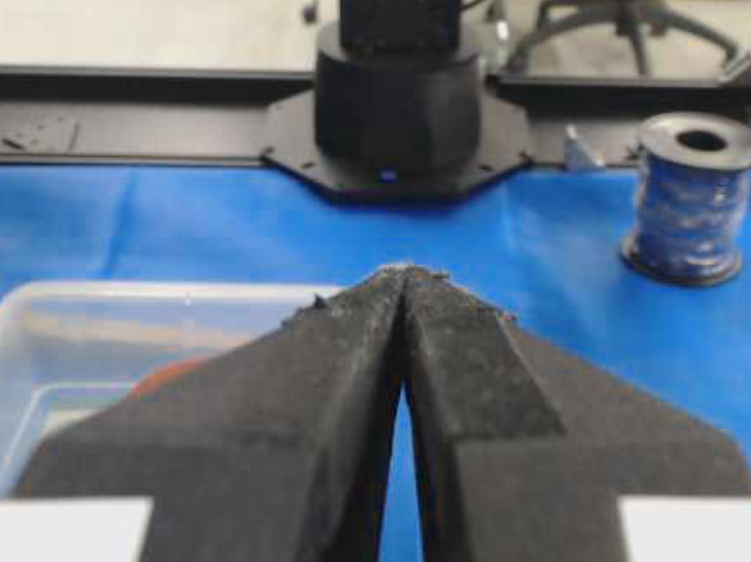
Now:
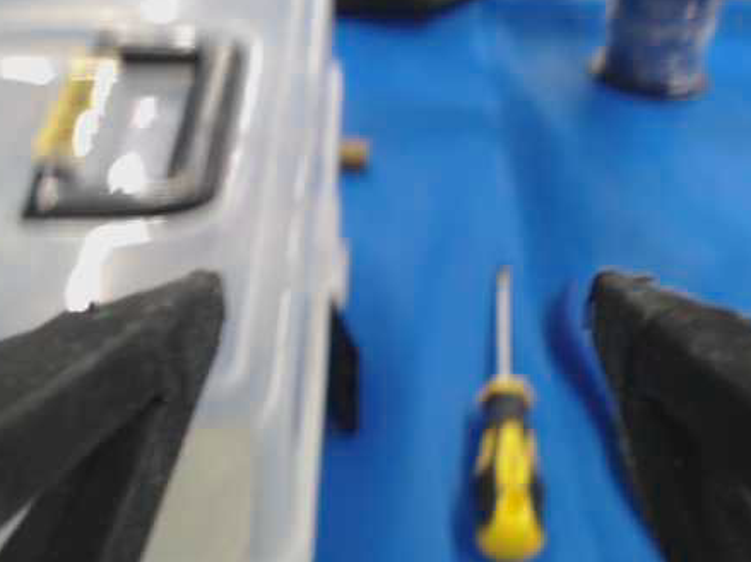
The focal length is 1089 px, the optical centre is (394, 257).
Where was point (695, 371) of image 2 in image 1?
on the gripper
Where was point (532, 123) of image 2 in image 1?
[562, 316]
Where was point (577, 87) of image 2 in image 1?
[605, 276]
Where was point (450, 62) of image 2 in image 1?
[478, 251]
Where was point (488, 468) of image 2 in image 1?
out of view
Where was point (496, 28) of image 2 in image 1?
[524, 212]
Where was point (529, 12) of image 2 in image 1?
[556, 194]
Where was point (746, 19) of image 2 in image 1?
out of view
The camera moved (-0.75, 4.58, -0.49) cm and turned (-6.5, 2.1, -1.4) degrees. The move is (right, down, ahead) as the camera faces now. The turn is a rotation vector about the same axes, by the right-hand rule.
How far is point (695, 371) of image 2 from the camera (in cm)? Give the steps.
Same point in image 1: it moves with the camera, so can't triangulate
Depth by eye ≈ 11.8 cm
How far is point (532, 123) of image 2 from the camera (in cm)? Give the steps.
Same point in image 1: (562, 316)
Lens distortion: small
Corrected for the turn = (562, 316) rotated by (6.5, -2.1, 1.4) degrees = (521, 196)
Disparity in y = 196 − 123 = 73 px
Pixels from centre = 196 − 257 = -61 px
Depth = (focal length × move down − pixels from centre × move ahead) ÷ disparity = (1089 × 4.58 − (-61) × (-0.49)) ÷ 73 = (4987.62 − 29.89) ÷ 73 = 4957.73 ÷ 73 = 67.9 cm
